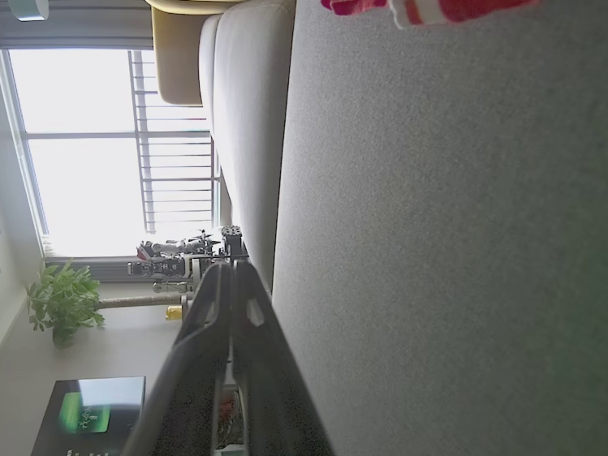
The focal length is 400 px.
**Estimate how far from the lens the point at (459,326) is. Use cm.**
Close to 17.5 cm.

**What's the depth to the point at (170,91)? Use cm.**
About 222.7 cm from the camera.

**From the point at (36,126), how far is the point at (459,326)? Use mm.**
It's about 3547 mm.

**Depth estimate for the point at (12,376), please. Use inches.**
Roughly 104.0 in.

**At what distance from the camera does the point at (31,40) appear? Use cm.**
That's 243.9 cm.

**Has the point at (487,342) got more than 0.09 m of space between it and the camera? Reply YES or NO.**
YES

